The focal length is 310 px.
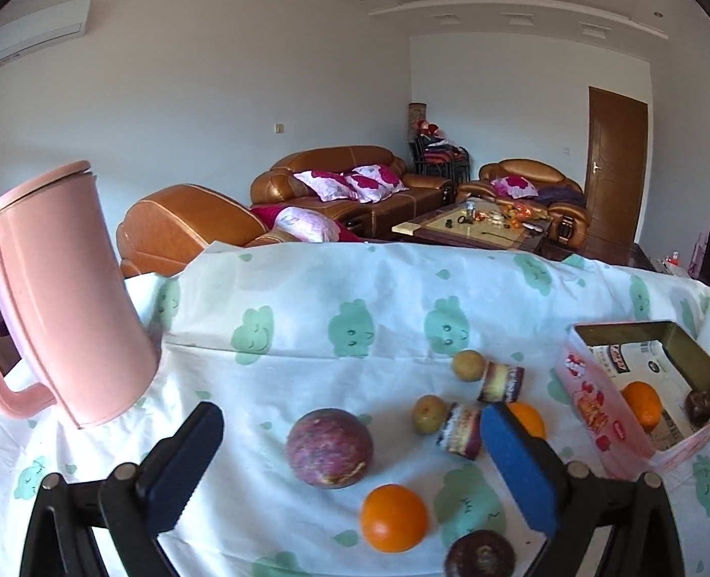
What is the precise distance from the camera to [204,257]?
31.8 centimetres

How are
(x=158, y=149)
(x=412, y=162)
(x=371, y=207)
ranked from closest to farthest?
(x=158, y=149)
(x=371, y=207)
(x=412, y=162)

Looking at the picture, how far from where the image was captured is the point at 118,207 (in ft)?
5.269

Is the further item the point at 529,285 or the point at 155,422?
the point at 529,285

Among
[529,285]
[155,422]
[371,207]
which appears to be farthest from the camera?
[371,207]

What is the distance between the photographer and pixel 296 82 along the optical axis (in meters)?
2.471

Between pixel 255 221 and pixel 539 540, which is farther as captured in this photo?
pixel 255 221

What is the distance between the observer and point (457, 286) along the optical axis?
0.302 metres

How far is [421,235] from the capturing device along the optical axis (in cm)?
161.9

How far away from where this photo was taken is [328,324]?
29.5 cm

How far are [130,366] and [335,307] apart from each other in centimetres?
20.7

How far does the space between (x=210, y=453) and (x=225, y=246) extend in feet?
1.004

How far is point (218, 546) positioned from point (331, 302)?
233 mm

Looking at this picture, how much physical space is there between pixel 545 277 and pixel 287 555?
0.345 m

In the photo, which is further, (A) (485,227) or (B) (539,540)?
(A) (485,227)

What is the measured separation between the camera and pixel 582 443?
0.168 meters

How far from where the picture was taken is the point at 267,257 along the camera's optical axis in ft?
1.076

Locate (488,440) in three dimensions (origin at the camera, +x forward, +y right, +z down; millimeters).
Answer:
(93, 48, 53)

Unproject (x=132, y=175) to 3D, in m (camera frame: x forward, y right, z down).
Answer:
(1.623, -1.507, -0.810)

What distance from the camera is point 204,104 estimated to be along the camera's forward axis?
1.885m

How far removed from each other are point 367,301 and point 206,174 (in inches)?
91.61

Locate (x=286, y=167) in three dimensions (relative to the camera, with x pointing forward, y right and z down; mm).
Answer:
(2494, -582, -1051)

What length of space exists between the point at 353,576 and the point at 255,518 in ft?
0.218
